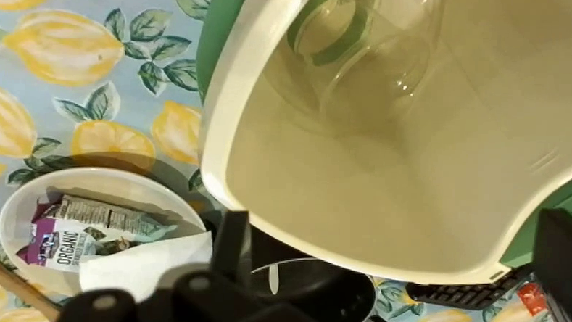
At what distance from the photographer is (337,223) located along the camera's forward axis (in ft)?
1.090

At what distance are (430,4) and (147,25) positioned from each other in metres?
0.234

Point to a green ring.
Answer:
(329, 25)

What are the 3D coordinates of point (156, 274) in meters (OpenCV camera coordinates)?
(-0.145, 0.128, 0.601)

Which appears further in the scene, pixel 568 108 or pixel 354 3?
pixel 354 3

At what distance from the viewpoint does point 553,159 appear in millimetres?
291

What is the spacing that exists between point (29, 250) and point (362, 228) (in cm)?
38.1

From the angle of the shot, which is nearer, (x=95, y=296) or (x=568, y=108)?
(x=95, y=296)

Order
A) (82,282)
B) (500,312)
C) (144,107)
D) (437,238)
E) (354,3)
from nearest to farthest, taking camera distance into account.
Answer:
(437,238)
(354,3)
(144,107)
(82,282)
(500,312)

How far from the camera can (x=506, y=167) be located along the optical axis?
313mm

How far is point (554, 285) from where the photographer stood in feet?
0.480

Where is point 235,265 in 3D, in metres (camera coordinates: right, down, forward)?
(-0.012, 0.025, 0.126)

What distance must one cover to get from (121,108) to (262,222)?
26.1 cm

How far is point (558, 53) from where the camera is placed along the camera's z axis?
0.321 metres

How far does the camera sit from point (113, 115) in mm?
510

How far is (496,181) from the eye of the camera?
0.316 meters

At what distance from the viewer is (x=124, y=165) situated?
0.552 meters

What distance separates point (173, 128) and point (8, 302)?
1.203 ft

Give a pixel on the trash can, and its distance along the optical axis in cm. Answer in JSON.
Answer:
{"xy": [481, 124], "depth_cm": 34.2}
